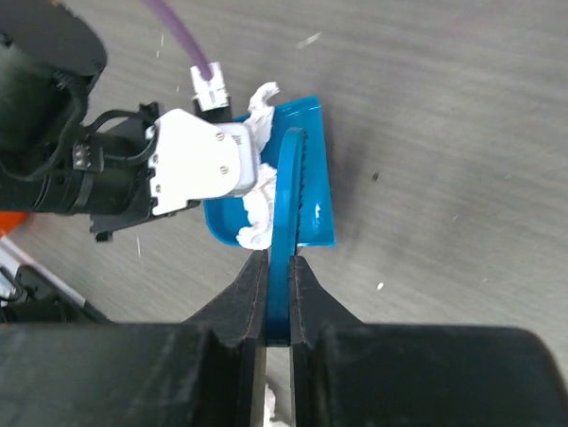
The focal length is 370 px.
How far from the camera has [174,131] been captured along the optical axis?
0.737 feet

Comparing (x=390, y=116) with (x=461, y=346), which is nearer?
(x=461, y=346)

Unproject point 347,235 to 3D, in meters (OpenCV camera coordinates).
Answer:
(0.057, 0.019, 0.331)

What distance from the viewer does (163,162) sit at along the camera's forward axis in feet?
0.770

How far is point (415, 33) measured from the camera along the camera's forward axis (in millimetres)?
313

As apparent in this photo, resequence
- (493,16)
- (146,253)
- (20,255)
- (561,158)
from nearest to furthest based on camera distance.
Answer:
(561,158) < (493,16) < (146,253) < (20,255)

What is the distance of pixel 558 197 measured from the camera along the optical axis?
266 mm

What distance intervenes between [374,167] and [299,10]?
17.3cm

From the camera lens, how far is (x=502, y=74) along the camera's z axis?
285 millimetres

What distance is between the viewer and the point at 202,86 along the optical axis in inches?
7.95

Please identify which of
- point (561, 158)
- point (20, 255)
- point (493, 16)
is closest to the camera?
point (561, 158)

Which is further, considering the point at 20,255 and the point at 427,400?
the point at 20,255

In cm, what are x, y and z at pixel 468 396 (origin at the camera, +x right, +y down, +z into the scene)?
(1.5, 1.5, 3.0)

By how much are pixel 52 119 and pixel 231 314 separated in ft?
0.484

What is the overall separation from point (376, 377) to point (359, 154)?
310 millimetres

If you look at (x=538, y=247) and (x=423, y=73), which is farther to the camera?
(x=423, y=73)

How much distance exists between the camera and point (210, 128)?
212 mm

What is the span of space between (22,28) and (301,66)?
253mm

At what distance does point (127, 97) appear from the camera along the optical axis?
0.450 m

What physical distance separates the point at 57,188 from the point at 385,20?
292mm

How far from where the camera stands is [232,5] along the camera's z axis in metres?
0.392

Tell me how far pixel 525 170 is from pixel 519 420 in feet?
0.983

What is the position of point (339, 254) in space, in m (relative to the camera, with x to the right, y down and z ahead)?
(0.050, 0.037, 0.332)
